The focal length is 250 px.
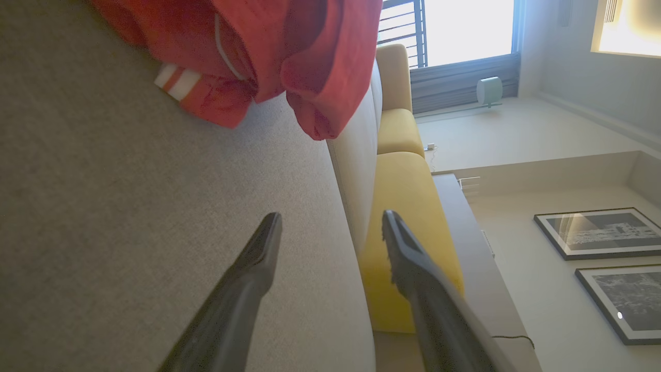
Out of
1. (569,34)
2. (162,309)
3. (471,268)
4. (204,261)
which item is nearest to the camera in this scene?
(162,309)

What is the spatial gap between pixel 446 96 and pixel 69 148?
406.7 centimetres

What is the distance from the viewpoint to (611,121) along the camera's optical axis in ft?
6.821

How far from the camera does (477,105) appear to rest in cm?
336.9

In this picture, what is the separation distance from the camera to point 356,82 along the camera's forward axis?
0.472ft

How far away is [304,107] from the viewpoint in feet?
0.576

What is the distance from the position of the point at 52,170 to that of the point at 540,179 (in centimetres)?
253.0

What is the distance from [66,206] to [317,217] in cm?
25.6

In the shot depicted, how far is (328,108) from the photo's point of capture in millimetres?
151

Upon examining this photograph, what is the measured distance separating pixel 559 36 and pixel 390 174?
3176mm

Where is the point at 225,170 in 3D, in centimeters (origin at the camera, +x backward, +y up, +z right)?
(-18.2, 1.9, -7.6)

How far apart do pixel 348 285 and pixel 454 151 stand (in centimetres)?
223.3

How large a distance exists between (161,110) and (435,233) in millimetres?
1023

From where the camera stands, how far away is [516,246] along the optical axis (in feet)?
5.165

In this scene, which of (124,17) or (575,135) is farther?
(575,135)

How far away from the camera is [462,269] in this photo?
1184 millimetres

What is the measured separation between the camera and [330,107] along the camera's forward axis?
0.479 feet

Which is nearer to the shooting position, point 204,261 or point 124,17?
point 124,17

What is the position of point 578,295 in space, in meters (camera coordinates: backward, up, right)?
(-1.216, -0.503, 1.254)

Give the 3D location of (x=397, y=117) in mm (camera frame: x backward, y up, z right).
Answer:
(-2478, 784, 656)

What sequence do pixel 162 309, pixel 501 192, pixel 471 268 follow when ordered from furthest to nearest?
pixel 501 192, pixel 471 268, pixel 162 309

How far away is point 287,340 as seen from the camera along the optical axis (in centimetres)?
24.2

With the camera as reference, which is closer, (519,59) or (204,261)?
(204,261)
